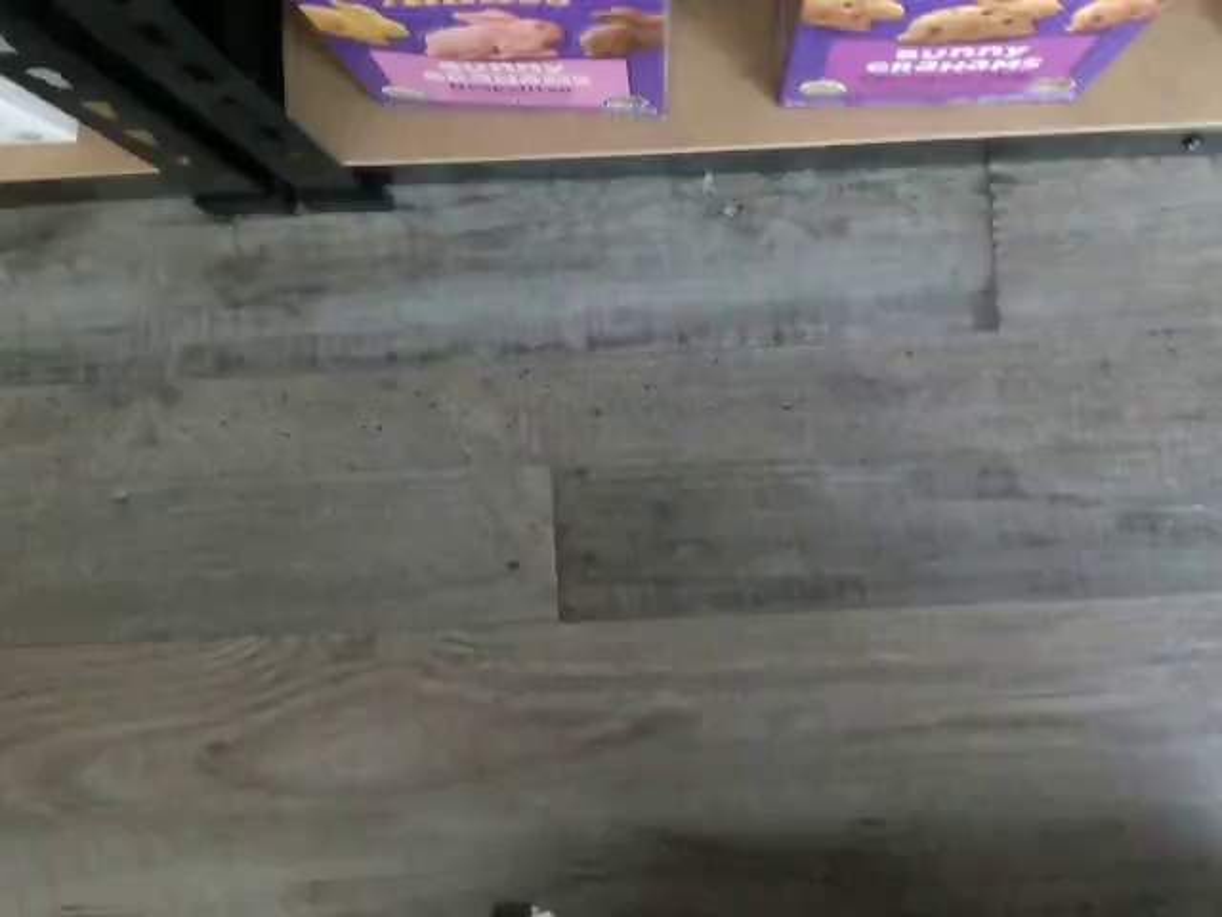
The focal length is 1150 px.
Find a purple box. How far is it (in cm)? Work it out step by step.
Pixel: (417, 52)
Endpoints: (340, 57), (665, 57)
Size in pixels = 665 - 340 = 325 px
True size ~ 13.6 cm
Distance from the camera = focal length * true size / size in pixels = 1150 * 13.6 / 325 = 48.1 cm
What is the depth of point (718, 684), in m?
0.615
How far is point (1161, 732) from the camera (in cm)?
60.0
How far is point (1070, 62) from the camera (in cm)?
48.7
